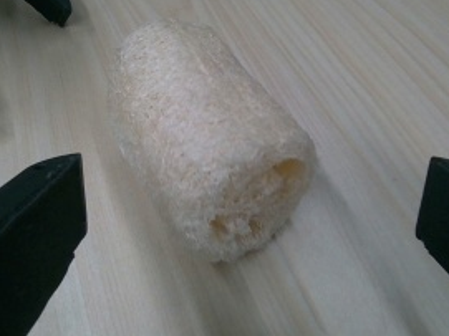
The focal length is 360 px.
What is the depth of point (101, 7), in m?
0.248
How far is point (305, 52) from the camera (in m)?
0.218
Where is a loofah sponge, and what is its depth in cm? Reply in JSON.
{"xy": [219, 151], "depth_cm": 11.4}
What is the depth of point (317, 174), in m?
0.175
